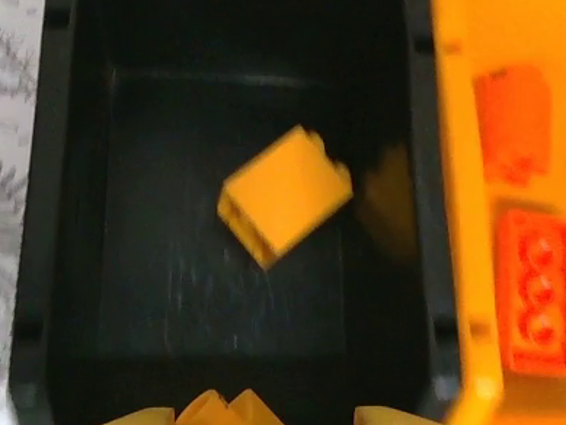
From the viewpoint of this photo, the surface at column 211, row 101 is 246 mm away.
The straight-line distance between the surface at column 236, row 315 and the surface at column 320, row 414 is 51 mm.
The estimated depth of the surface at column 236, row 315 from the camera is 225 mm.
